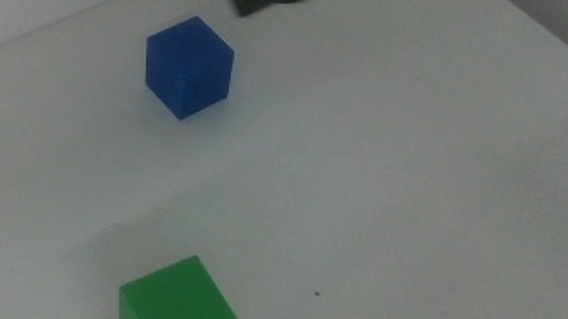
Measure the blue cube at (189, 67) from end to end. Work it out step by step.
Physical size ~ 6.8 cm
Edge pixels: (170, 28), (208, 105)
Size in pixels = sqrt((208 - 170)**2 + (105 - 28)**2) = 86 px
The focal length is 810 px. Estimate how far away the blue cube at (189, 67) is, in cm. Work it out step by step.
Distance = focal length * physical size / size in pixels = 810 * 6.8 / 86 = 64.0 cm
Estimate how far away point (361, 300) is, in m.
0.57
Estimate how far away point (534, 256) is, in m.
0.60
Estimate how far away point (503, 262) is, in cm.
59.7
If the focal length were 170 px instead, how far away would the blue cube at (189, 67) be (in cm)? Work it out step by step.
Distance = focal length * physical size / size in pixels = 170 * 6.8 / 86 = 13.4 cm
